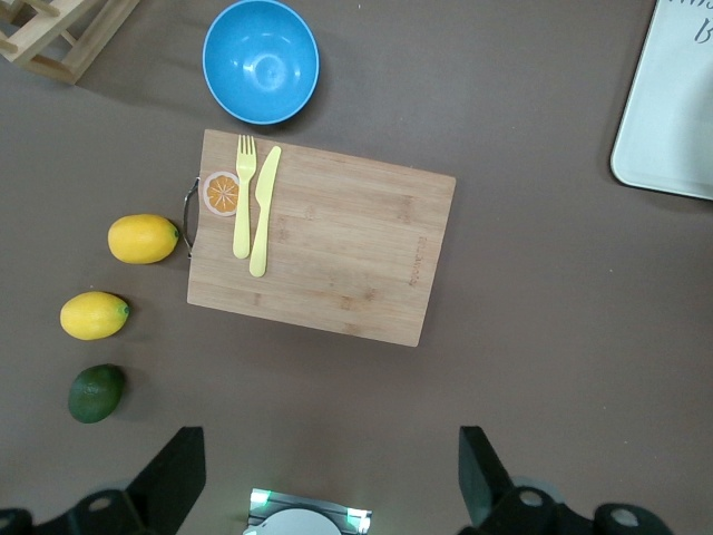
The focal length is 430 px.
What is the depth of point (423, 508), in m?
0.68
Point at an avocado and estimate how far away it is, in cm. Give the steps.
Position in the image: (96, 392)
Edges: (96, 366), (96, 421)
Span in the image = 421 - 366 = 55 px
Physical span ≈ 7.7 cm
Distance = focal length · physical span / span in the image = 430 · 7.7 / 55 = 60.2 cm
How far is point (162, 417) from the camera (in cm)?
65.3
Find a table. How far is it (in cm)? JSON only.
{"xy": [329, 474], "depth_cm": 66.6}
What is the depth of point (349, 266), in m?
0.58
